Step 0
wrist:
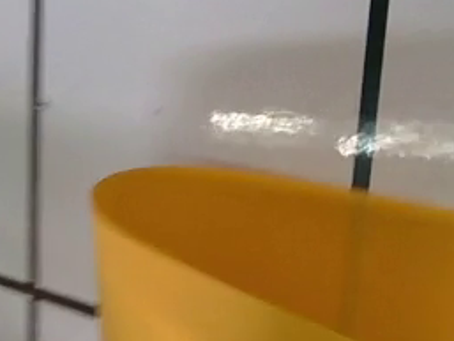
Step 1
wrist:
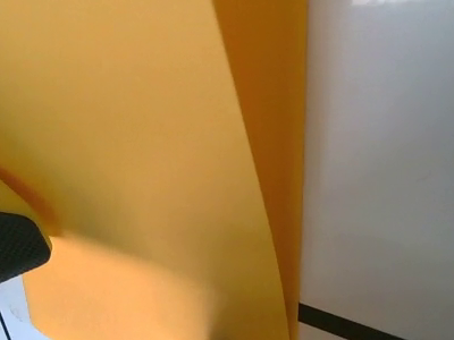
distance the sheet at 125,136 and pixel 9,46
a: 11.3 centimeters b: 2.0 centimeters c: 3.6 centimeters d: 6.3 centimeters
c
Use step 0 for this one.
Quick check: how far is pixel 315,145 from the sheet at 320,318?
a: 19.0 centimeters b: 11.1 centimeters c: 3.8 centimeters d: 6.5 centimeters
c
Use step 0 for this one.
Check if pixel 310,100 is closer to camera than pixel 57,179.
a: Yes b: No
a
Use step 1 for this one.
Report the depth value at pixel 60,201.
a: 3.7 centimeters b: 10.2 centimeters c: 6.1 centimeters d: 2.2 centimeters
b
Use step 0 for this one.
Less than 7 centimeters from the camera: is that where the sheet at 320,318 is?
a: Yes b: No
b
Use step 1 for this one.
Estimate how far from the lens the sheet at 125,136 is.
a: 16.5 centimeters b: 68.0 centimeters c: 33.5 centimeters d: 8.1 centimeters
d
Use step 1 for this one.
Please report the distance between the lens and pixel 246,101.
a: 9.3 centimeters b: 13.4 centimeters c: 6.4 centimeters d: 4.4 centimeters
c
